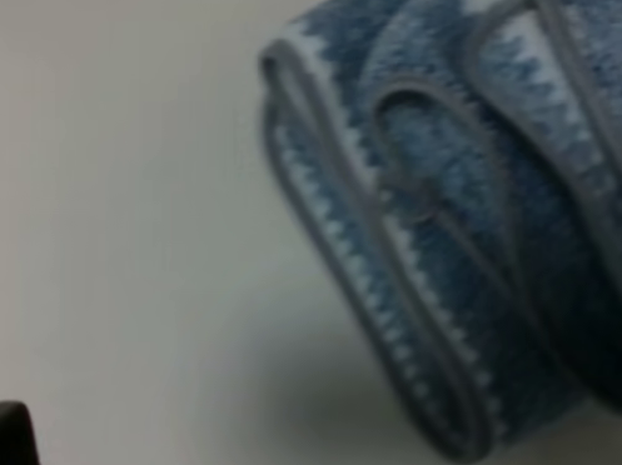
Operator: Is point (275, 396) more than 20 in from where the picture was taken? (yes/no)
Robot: no
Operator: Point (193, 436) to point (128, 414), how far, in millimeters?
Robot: about 23 mm
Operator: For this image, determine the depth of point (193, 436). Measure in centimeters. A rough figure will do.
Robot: about 26 cm
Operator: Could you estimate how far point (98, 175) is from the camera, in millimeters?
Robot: about 260 mm
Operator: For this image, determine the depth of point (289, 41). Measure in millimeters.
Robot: about 264 mm
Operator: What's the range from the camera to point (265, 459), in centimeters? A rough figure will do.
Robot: about 27 cm
